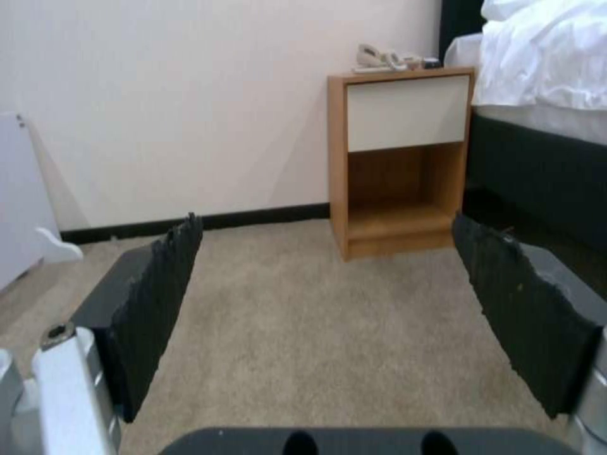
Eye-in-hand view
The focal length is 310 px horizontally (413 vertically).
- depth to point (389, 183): 119 centimetres.
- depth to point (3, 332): 82 centimetres.
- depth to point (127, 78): 107 centimetres.
